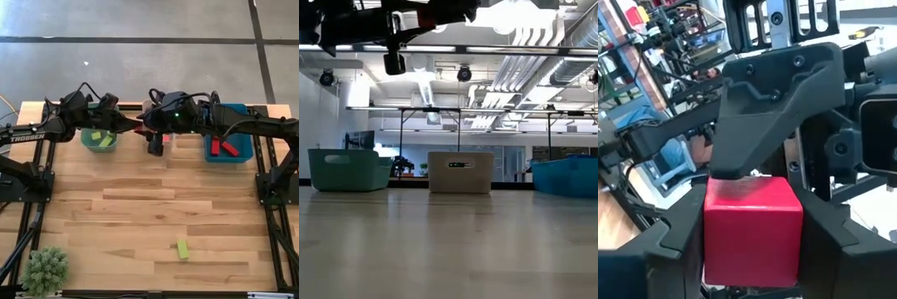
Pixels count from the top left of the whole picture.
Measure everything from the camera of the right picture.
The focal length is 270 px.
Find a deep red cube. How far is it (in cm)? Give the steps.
Location: (751, 228)
Opposite edges: (703, 231), (800, 231)
Apparent size = 800 - 703 = 97 px
Real size ≈ 3.0 cm
Depth = focal length × real size / apparent size = 270 × 3.0 / 97 = 8.4 cm
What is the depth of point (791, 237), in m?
0.08
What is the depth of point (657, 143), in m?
0.61
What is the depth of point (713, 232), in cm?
8.4
